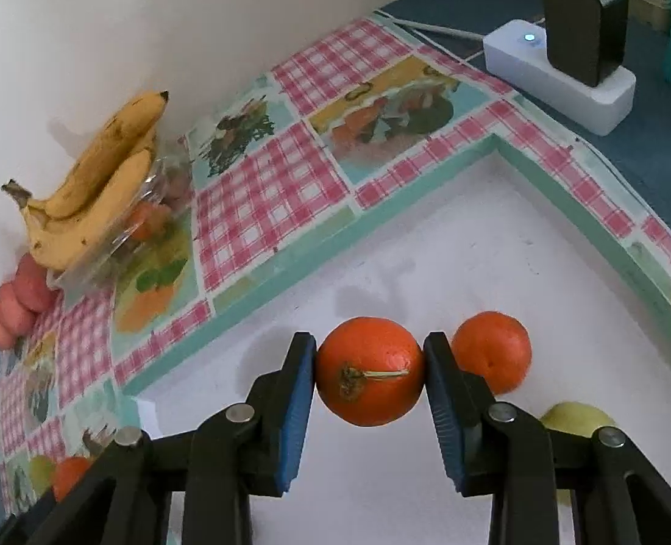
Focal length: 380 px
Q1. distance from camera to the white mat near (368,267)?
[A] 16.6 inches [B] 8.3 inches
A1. [B]

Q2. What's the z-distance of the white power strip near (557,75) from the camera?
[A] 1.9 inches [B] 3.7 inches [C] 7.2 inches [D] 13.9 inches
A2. [C]

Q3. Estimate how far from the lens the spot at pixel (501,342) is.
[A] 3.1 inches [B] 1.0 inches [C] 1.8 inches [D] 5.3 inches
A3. [D]

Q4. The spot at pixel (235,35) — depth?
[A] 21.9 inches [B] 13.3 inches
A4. [B]

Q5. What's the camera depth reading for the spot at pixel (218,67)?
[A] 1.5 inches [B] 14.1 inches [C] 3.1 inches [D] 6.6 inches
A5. [B]

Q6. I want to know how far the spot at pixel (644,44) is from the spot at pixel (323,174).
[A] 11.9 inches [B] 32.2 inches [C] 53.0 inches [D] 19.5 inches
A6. [A]

